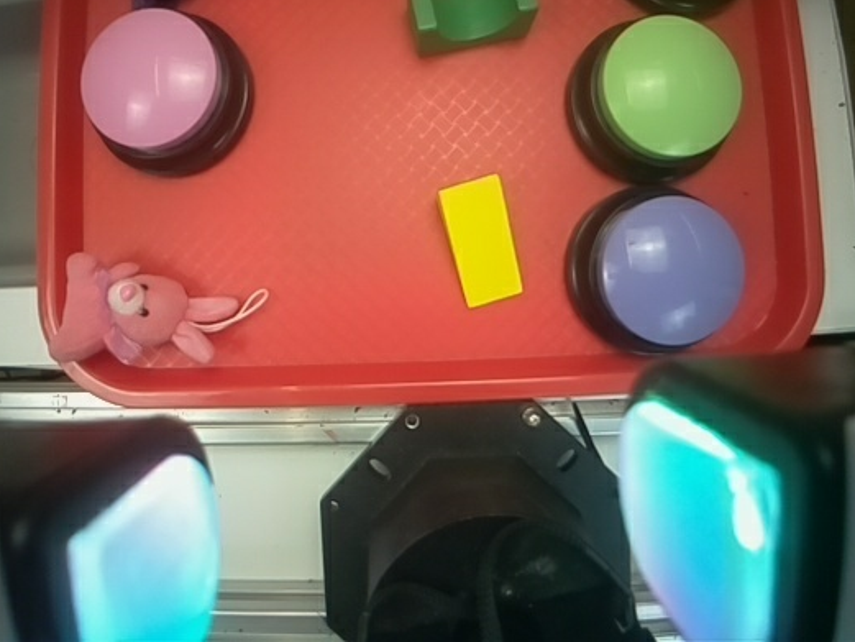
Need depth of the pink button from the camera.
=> Roughly 258 mm
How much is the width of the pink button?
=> Roughly 69 mm
